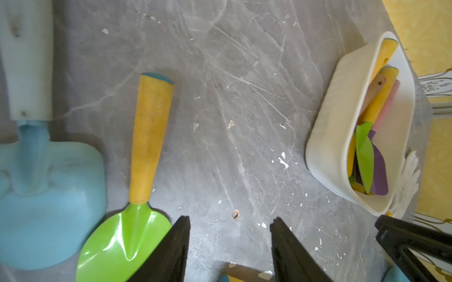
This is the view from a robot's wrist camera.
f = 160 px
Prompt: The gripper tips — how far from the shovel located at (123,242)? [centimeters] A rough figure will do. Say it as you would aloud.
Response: Eleven centimetres.

